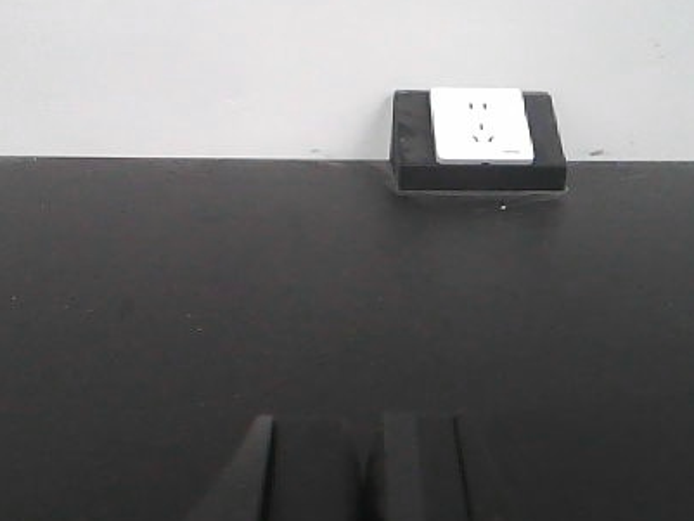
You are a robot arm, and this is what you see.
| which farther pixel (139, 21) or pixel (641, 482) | Pixel (139, 21). |
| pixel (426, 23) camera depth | 29.8 in. |
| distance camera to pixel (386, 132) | 31.5 in. |
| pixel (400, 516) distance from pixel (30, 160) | 29.7 in. |
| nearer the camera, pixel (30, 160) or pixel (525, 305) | Pixel (525, 305). |
